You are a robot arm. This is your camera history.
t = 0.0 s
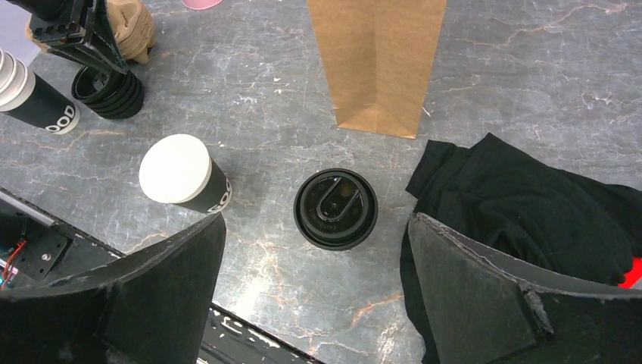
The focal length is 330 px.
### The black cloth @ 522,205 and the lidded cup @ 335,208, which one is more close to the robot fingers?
The lidded cup

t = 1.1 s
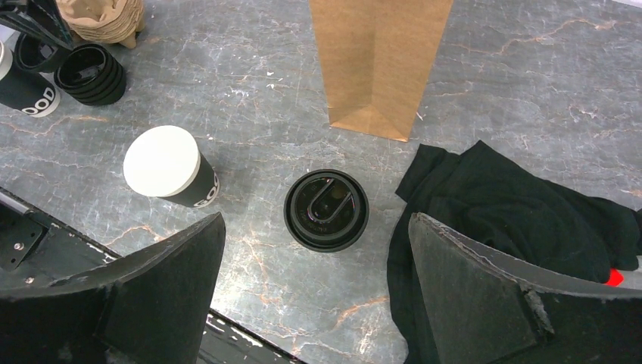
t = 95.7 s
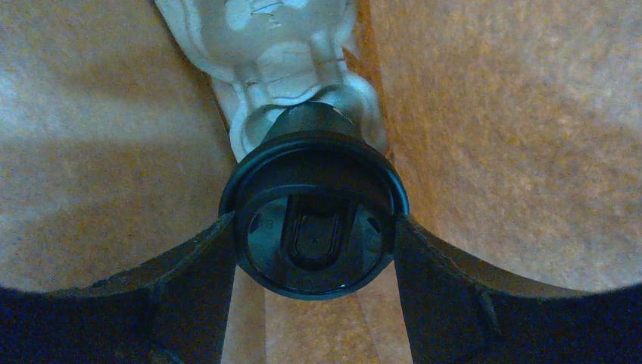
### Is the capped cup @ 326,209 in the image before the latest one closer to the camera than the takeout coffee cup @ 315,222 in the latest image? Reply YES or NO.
NO

